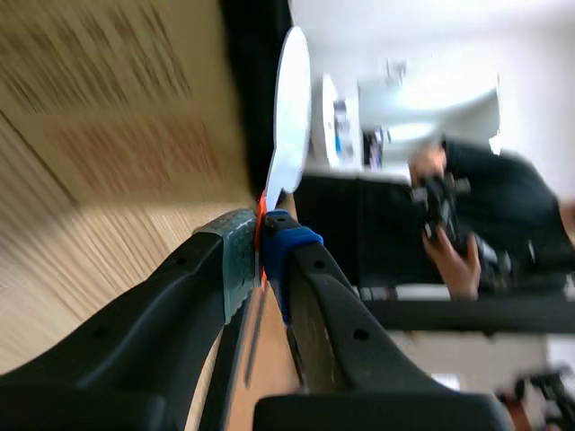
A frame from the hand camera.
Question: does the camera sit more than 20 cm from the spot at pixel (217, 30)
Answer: No

